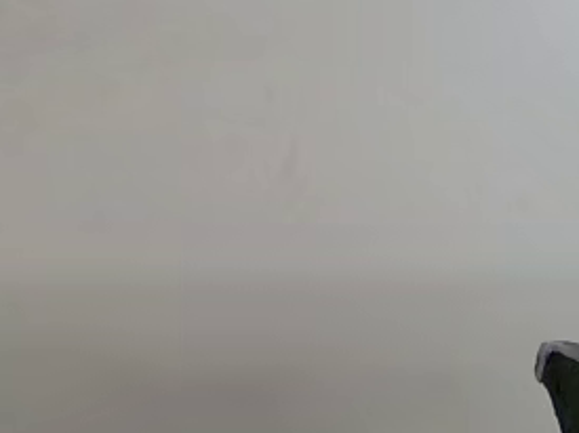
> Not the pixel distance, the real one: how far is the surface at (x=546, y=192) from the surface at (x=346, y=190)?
approx. 4 centimeters
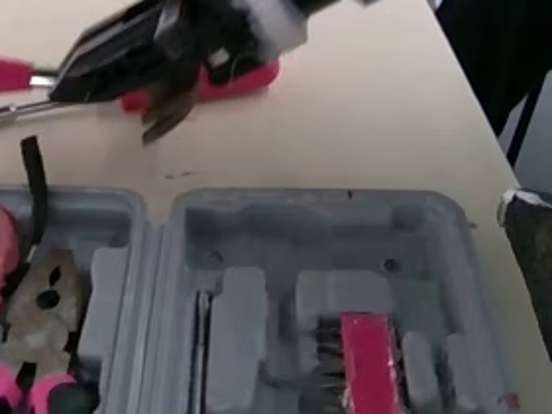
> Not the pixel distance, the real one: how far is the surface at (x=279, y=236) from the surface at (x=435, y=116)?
approx. 12 centimeters
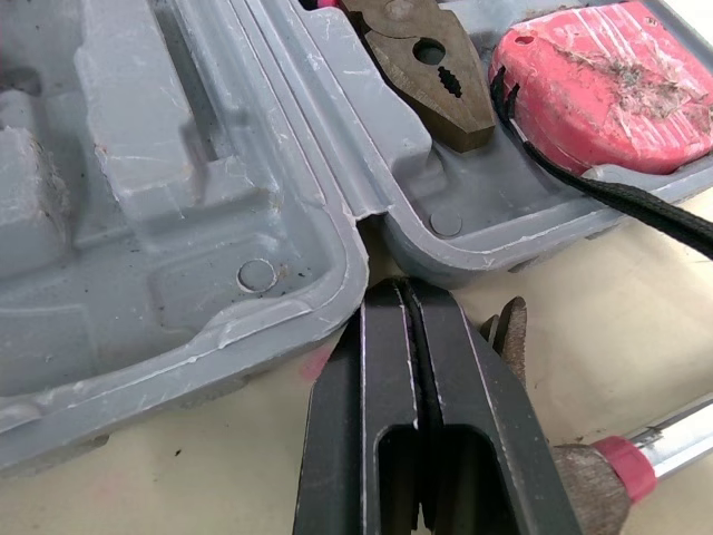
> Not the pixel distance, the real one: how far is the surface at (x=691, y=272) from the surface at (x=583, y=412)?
approx. 5 centimeters
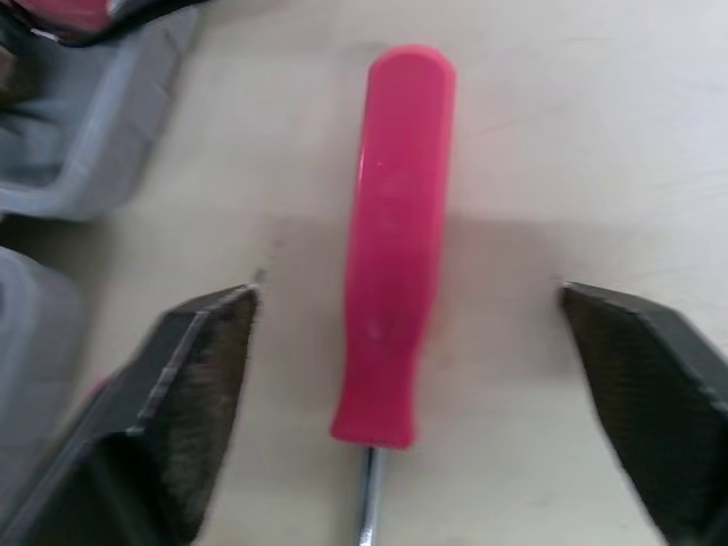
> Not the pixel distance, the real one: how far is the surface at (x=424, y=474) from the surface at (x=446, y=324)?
approx. 3 centimeters
